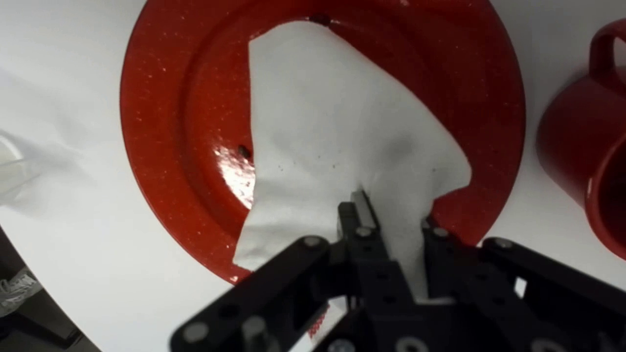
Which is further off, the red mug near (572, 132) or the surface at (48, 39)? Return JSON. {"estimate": "surface at (48, 39)"}
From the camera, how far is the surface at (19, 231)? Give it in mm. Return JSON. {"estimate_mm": 360}
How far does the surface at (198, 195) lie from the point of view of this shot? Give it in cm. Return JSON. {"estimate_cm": 27.3}
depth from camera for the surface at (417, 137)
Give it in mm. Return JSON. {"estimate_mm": 146}
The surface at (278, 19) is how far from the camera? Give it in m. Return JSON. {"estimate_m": 0.225}
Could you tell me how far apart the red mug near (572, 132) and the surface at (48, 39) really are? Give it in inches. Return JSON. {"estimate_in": 14.1}
